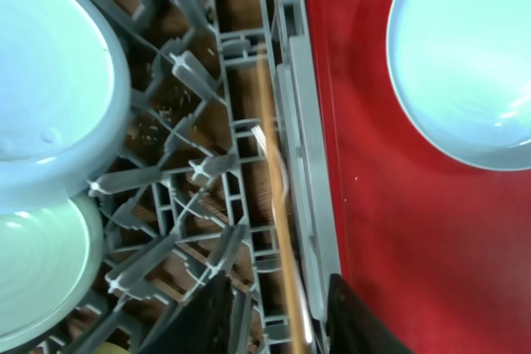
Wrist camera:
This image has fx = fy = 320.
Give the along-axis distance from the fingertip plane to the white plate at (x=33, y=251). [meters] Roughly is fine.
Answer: 0.06m
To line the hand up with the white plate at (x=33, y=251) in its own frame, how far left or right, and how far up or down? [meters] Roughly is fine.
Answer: 0.13m to the left, 0.03m down
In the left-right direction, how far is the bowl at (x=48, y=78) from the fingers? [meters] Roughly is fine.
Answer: 0.09m to the left
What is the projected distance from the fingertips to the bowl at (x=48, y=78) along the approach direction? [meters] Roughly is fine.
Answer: 0.06m
